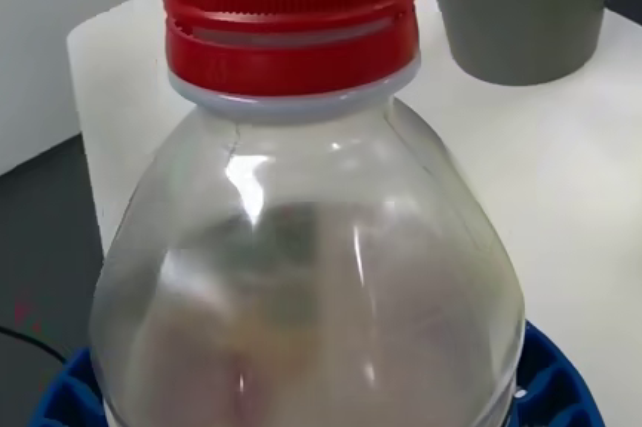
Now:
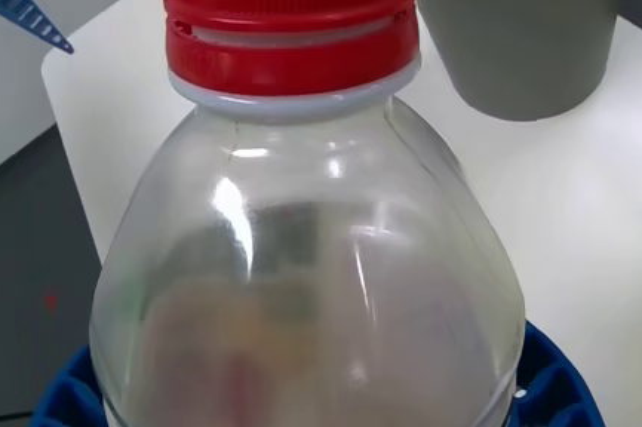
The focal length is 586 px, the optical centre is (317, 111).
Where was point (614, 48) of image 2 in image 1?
[605, 34]
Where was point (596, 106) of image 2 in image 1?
[586, 76]
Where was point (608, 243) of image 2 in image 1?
[589, 183]
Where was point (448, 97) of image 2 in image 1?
[447, 67]
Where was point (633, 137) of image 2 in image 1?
[619, 100]
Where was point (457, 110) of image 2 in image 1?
[454, 77]
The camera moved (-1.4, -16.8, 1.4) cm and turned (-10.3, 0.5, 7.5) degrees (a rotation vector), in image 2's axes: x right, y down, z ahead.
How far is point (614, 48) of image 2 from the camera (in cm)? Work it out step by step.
Match in image 1: (605, 34)
Lens distortion: small
Corrected for the turn = (605, 34) rotated by (10.3, -0.5, -7.5) degrees = (592, -115)
Disparity in y = -115 - 48 = -163 px
Pixels from centre = -115 - 111 = -226 px
Depth = (focal length × move down - pixels from centre × move ahead) / disparity = (586 × (-16.8) - (-226) × 1.4) / (-163) = (-9844.8 - (-316.4)) / (-163) = -9528.4 / (-163) = 58.5 cm
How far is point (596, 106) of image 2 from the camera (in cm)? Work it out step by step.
Match in image 1: (586, 76)
Lens distortion: small
Corrected for the turn = (586, 76) rotated by (10.3, -0.5, -7.5) degrees = (575, -67)
Disparity in y = -67 - 106 = -173 px
Pixels from centre = -67 - 111 = -178 px
Depth = (focal length × move down - pixels from centre × move ahead) / disparity = (586 × (-16.8) - (-178) × 1.4) / (-173) = (-9844.8 - (-249.2)) / (-173) = -9595.6 / (-173) = 55.5 cm
